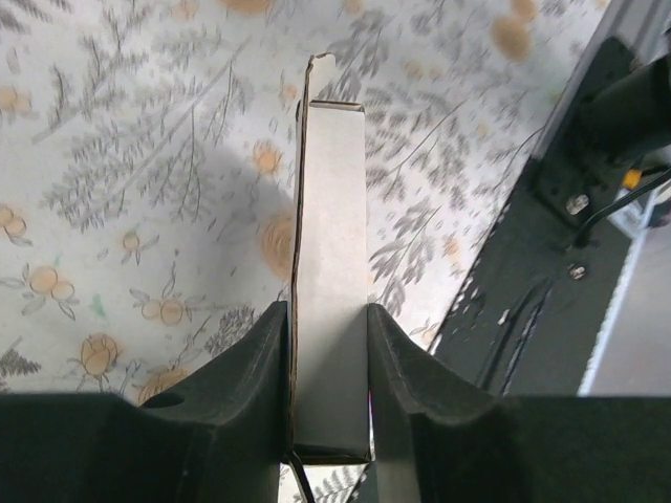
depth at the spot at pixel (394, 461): 0.072 m
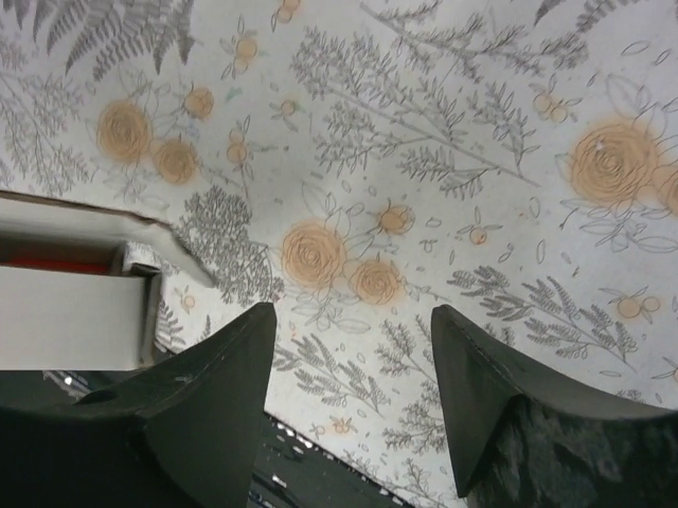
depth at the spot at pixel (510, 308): 0.257 m
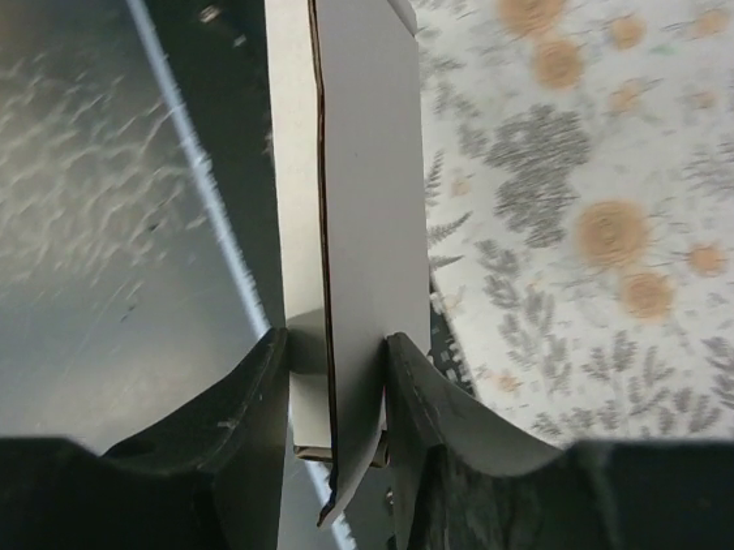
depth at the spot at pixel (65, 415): 0.450 m
